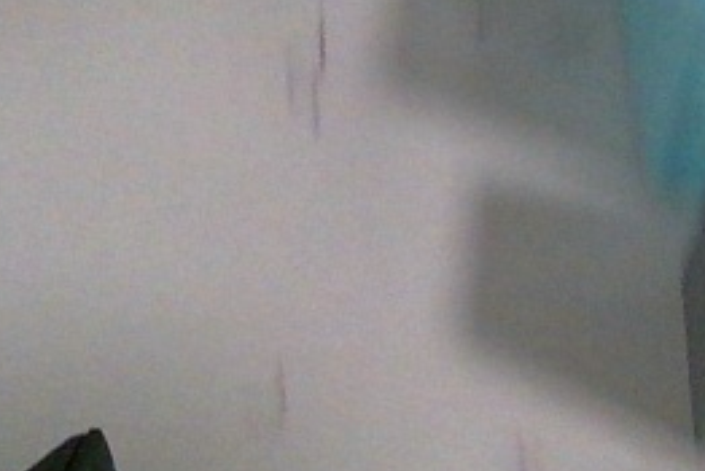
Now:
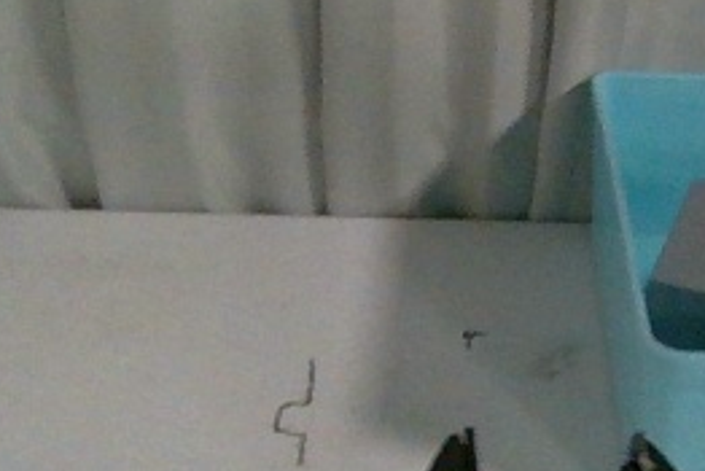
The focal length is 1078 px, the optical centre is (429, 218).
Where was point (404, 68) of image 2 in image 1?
out of view
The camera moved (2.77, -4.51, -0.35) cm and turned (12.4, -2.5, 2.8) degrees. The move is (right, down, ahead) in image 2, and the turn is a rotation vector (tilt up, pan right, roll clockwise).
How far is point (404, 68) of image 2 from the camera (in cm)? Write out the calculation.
Same point in image 1: out of view, so can't triangulate
Depth ≈ 57.1 cm
